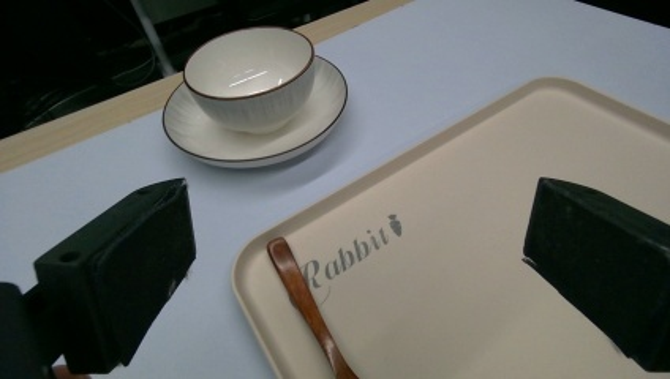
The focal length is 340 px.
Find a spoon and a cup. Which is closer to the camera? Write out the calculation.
Spoon: pixel (280, 251), depth: about 24.9 cm
Cup: pixel (250, 68), depth: about 34.1 cm
Depths: 24.9 < 34.1
Answer: spoon
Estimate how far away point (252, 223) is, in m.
0.275
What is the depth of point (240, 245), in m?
0.263
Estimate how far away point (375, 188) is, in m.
0.285
